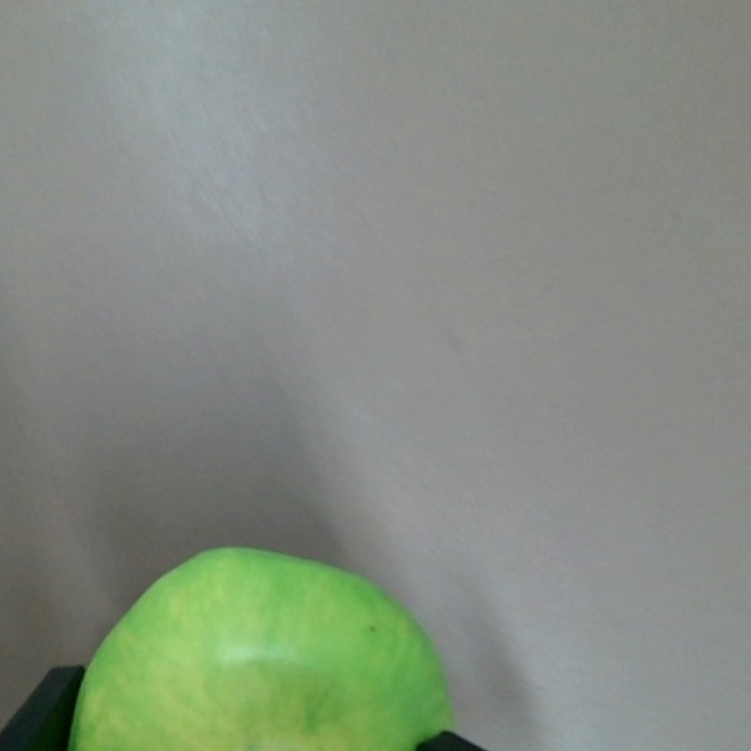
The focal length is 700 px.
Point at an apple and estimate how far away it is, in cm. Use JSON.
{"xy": [260, 699], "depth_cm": 11.8}
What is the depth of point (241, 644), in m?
0.121
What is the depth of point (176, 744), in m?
0.117
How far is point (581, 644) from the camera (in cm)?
21.1
